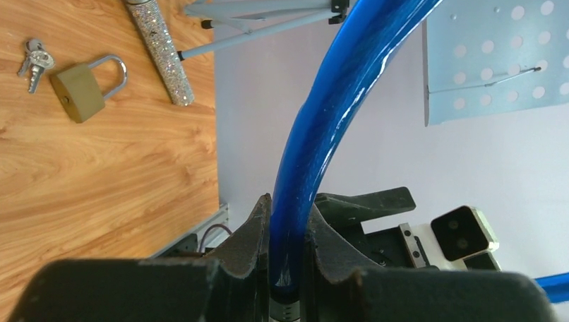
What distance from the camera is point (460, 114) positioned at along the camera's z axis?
1.703ft

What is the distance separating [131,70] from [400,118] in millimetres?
596

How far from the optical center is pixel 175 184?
0.58m

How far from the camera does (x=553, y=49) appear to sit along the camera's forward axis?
48.1 centimetres

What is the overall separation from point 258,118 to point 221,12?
0.975ft

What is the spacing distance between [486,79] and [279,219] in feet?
1.79

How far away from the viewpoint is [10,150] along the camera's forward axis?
29.1 cm

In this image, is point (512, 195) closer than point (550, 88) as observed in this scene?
No

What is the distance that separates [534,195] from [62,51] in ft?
3.15

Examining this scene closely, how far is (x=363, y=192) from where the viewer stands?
79.3 cm

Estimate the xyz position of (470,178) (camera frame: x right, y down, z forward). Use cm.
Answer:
(46.1, 4.3, 74.2)

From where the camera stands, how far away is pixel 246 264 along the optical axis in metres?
0.07

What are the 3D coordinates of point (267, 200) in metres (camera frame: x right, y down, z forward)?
(-0.008, 0.018, 0.139)

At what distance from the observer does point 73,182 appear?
1.176 ft

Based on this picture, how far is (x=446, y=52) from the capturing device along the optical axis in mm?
483

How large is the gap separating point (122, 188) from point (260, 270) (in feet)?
1.43

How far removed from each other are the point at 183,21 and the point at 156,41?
0.546 ft

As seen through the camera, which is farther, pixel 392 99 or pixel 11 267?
pixel 392 99

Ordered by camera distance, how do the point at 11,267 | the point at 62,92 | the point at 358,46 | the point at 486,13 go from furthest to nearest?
the point at 486,13 > the point at 62,92 > the point at 11,267 > the point at 358,46

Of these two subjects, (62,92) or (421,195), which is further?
(421,195)

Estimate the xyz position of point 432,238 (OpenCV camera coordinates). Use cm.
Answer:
(13.7, 7.2, 27.8)

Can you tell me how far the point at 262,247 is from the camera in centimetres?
8.9

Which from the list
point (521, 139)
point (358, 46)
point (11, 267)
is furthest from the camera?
point (521, 139)
